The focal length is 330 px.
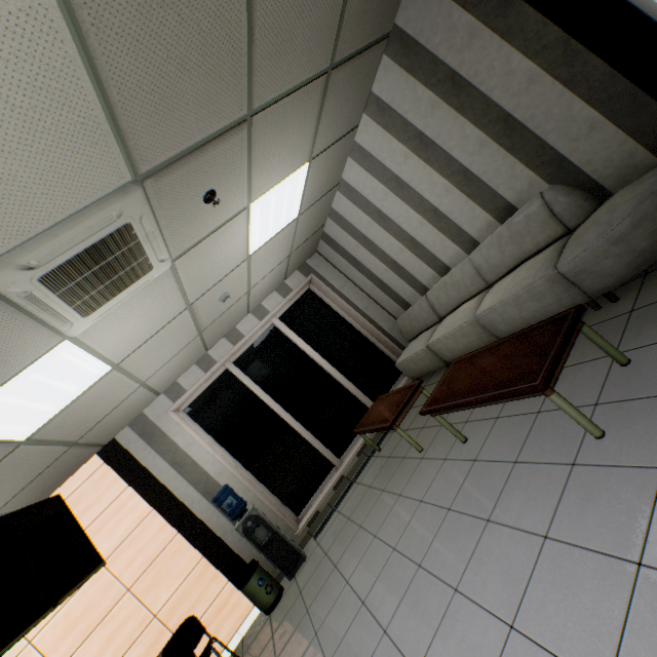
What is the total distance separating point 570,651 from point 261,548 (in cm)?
404

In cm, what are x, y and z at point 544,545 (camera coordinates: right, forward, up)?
(123, 187, -124)

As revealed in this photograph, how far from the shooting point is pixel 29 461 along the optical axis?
136 inches

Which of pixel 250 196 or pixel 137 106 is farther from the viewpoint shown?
pixel 250 196

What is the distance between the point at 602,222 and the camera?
280 cm

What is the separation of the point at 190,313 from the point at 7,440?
6.67 feet

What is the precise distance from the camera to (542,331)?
2514 millimetres

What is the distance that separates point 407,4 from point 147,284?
354cm

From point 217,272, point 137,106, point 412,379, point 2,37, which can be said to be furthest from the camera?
point 412,379

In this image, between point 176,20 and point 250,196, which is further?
point 250,196

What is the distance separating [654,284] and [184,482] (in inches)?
238

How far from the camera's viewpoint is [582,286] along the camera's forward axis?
3.00 meters

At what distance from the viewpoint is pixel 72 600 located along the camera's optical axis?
4289mm

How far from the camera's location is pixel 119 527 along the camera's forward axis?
466 cm

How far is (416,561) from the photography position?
2.69 m

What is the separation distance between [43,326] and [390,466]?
411 centimetres

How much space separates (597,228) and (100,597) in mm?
7096

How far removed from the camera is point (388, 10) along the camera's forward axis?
3.00 metres

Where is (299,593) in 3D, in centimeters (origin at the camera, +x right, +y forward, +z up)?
(-36, 404, -327)

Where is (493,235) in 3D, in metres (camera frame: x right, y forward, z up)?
(2.03, 4.05, 1.15)

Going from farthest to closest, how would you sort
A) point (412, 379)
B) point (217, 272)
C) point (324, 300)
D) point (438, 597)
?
point (324, 300) → point (412, 379) → point (217, 272) → point (438, 597)

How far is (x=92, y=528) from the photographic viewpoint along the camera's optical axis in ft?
15.0

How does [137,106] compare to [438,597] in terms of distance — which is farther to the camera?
[438,597]
